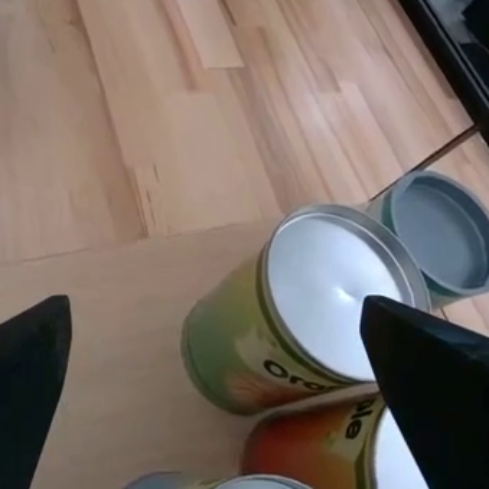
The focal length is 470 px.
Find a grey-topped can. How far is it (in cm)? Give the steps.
Pixel: (432, 212)
Opposite edges: (404, 177), (483, 292)
Size in the image = √((483 - 404)² + (292 - 177)²) = 140 px
Real size ≈ 6.3 cm
Depth = focal length · real size / size in the image = 470 · 6.3 / 140 = 21.1 cm
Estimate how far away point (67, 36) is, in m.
0.371
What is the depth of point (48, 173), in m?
0.313
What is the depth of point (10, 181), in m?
0.303
